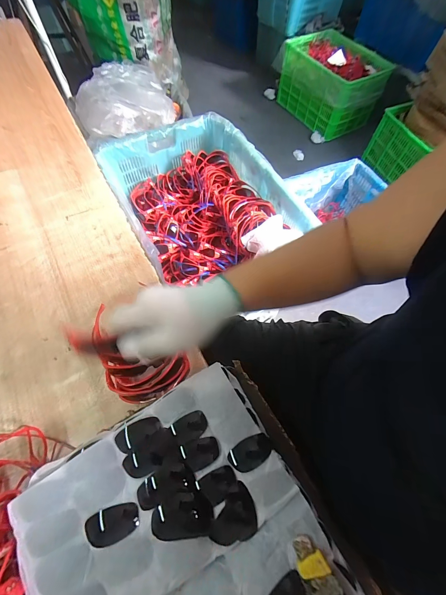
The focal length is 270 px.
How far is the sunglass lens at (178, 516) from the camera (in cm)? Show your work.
Endpoints: (151, 516), (213, 516)
True size ≈ 7.2 cm
Size in pixels = 213 - 151 = 62 px
Depth = focal length × true size / size in pixels = 270 × 7.2 / 62 = 31.4 cm
